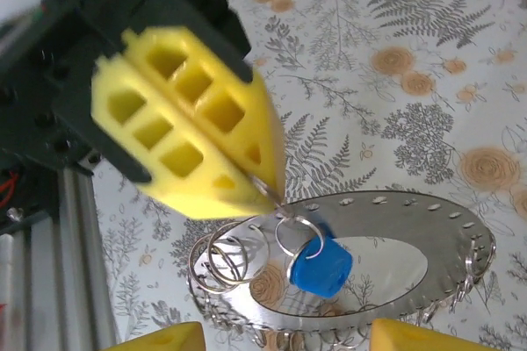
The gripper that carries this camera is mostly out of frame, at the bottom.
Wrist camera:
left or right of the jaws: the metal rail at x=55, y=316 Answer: Left
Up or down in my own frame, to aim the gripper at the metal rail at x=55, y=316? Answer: Down
